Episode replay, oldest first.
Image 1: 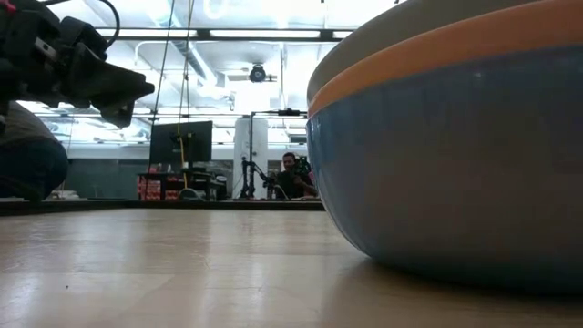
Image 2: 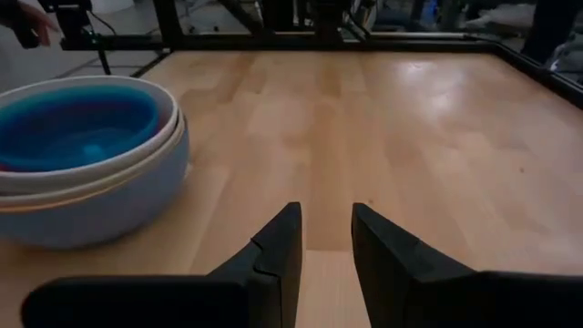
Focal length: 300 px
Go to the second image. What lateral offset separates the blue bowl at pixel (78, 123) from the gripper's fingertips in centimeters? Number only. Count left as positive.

21.5

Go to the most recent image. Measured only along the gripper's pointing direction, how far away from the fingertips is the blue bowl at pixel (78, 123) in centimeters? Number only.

17.8

